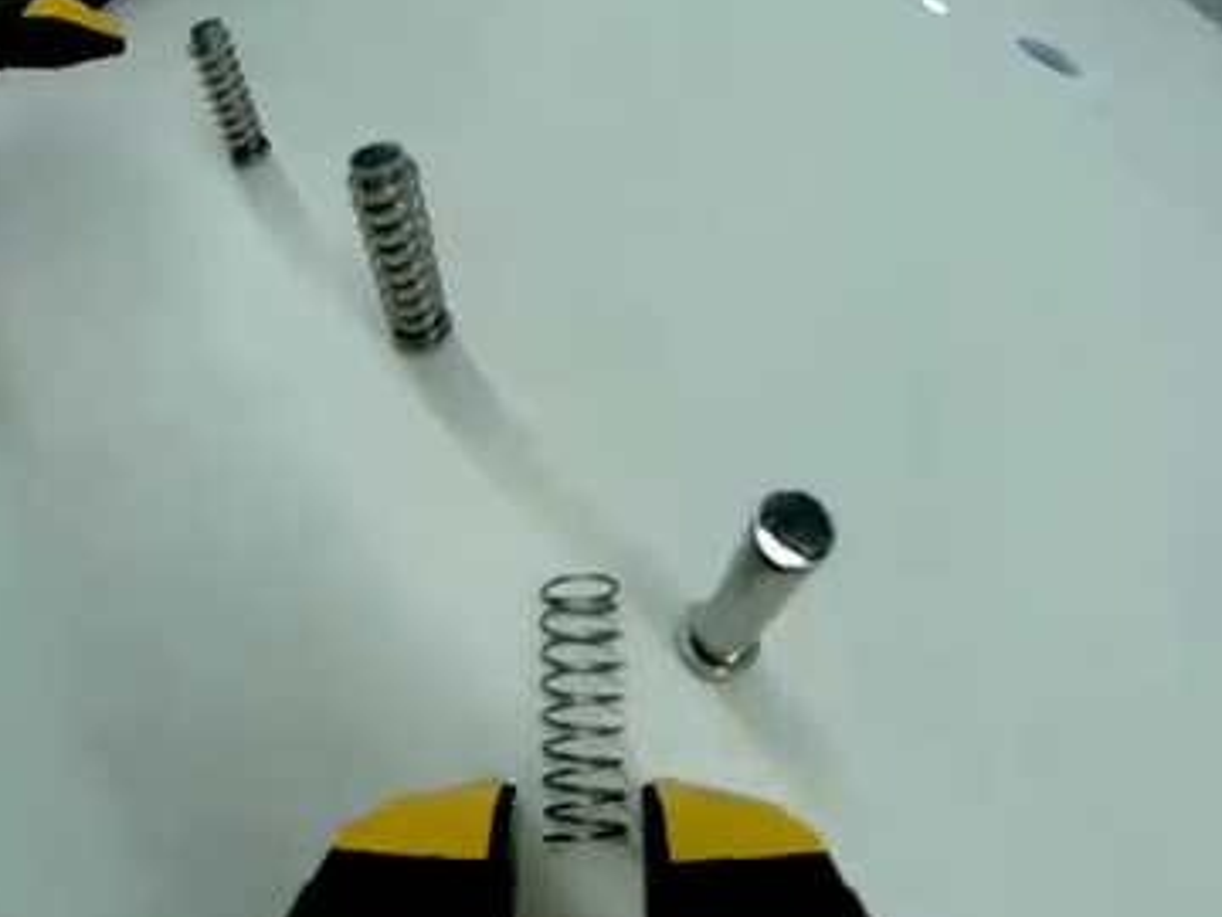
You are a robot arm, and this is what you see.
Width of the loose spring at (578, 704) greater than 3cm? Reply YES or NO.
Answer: NO
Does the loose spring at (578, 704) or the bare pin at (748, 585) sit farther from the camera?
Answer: loose spring
